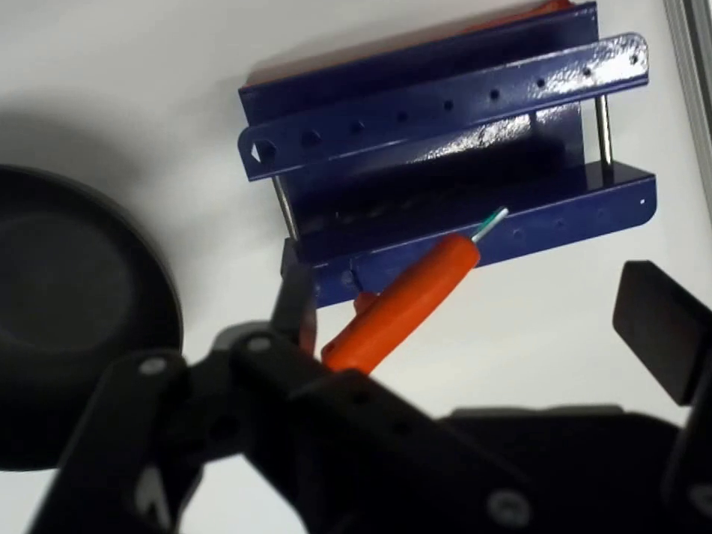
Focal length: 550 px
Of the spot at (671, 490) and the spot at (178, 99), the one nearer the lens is the spot at (671, 490).
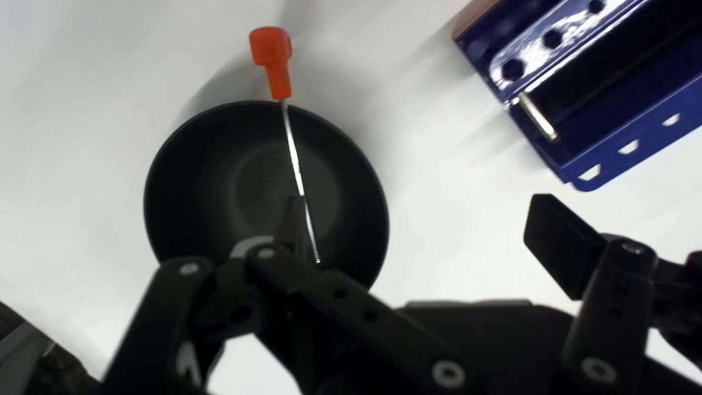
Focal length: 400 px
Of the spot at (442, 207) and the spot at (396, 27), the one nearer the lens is the spot at (396, 27).
